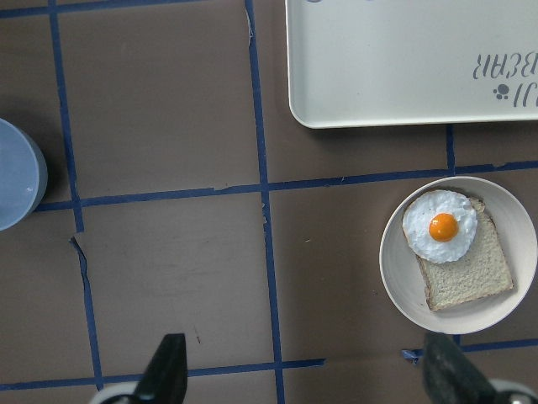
Gripper needs to line up with the bread. Right or left? right
Based on this photo, does the plate @ [404, 284] appear left of the end effector? Yes or no? no
